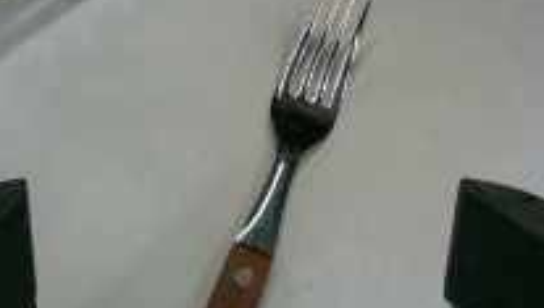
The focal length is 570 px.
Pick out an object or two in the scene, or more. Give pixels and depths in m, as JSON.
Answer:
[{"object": "wood-handled steel fork", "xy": [258, 251], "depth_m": 0.175}]

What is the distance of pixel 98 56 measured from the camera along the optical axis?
206mm

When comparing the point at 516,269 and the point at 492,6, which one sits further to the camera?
the point at 492,6

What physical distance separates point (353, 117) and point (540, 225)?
5.29 inches

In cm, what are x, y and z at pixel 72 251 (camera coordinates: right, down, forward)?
(-6.2, 3.0, 16.9)

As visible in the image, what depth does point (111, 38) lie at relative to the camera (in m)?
0.21

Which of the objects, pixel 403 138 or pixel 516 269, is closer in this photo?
pixel 516 269

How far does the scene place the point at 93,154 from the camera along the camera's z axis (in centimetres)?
18.6

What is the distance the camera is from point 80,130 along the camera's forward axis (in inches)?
7.45

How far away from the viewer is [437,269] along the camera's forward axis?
0.637 feet

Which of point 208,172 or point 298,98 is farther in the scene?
point 298,98

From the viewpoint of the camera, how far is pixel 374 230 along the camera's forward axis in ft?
0.64

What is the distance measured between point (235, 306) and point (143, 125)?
72 millimetres

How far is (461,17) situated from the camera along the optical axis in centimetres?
25.5

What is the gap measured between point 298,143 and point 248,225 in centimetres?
3.8

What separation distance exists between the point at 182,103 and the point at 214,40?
32 mm

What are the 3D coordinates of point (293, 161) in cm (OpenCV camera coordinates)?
(0.6, 0.3, 19.8)

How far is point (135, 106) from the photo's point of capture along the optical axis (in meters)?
0.20
